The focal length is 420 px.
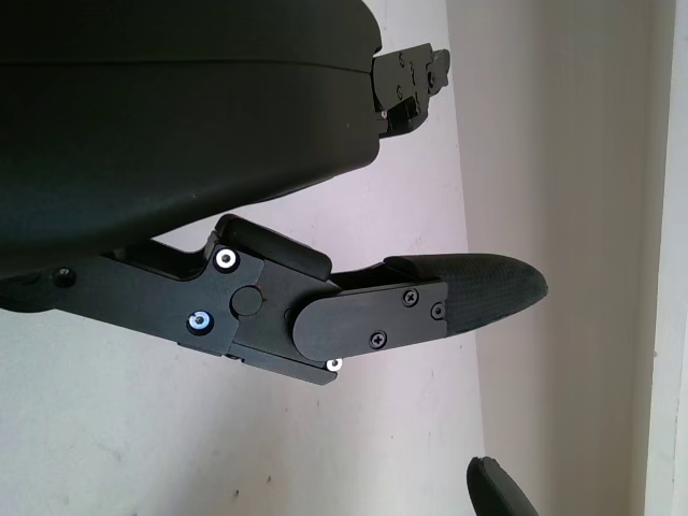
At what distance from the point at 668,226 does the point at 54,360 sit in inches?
13.70

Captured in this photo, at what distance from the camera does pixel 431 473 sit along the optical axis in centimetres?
30.3

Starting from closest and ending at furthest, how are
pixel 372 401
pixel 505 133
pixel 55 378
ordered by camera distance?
pixel 55 378 → pixel 372 401 → pixel 505 133

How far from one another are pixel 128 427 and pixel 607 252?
33.2 cm

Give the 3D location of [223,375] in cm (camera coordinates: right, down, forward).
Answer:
(-4.7, 4.8, 16.6)

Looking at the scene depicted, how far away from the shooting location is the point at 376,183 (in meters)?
0.249

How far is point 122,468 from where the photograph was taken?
135 millimetres

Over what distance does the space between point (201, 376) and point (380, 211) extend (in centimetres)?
13.8

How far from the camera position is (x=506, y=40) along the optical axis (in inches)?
12.49

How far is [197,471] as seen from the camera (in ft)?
0.512

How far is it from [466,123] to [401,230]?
0.143 m

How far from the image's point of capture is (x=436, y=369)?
0.310 m

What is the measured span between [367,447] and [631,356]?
0.232 metres

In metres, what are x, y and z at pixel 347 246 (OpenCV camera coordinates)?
(0.003, -0.004, 0.223)

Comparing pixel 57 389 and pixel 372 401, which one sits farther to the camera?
pixel 372 401

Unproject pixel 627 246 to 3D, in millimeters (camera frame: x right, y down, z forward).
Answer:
(209, -5, 308)

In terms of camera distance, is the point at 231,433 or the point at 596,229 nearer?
the point at 231,433

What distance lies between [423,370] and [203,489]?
0.174m

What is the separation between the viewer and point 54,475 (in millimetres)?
121

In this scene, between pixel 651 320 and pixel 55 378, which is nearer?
pixel 55 378

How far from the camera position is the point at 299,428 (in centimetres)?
19.8

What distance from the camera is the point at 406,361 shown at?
27.7cm

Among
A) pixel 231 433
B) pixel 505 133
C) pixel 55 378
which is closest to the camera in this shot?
pixel 55 378
